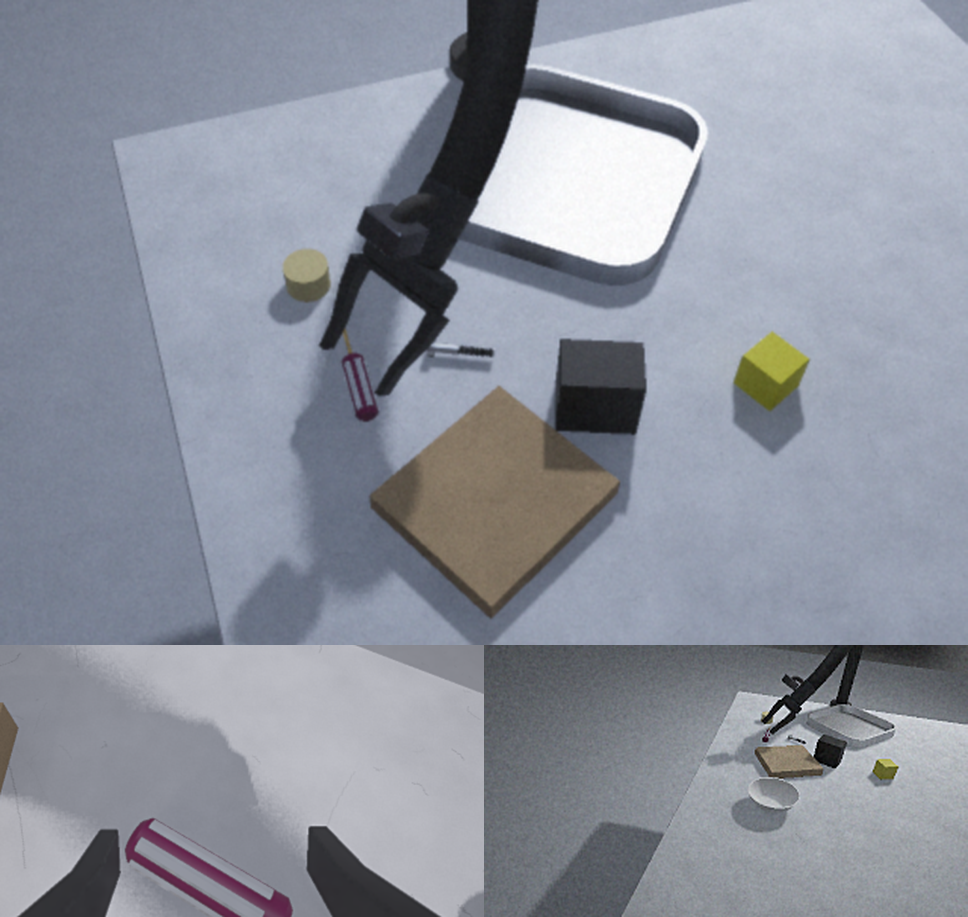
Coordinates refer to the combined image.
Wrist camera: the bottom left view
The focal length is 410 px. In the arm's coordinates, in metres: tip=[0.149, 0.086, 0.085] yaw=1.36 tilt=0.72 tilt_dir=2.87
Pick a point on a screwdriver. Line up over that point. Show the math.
Screwdriver: at (225, 891)
Going straight down, the gripper lands at: (209, 864)
Error right in the image: about 0.005 m
Error up in the image: about -0.010 m
Image right, in the arm's axes = (cos(yaw), sin(yaw)) = (cos(1.36), sin(1.36)) = (0.209, 0.978)
Image up, in the arm's axes = (-sin(yaw), cos(yaw)) = (-0.978, 0.209)
Move = error right * image right + error up * image up = 0.005 * (0.209, 0.978) + (-0.010) * (-0.978, 0.209) = (0.011, 0.003) m
Target = tip + move = (0.149, 0.086) + (0.011, 0.003) = (0.160, 0.089) m
Length of the move = sqrt(0.011^2 + 0.003^2) = 0.011 m
Lined up before the move (within 0.02 m)? 0.011 < 0.02, so yes
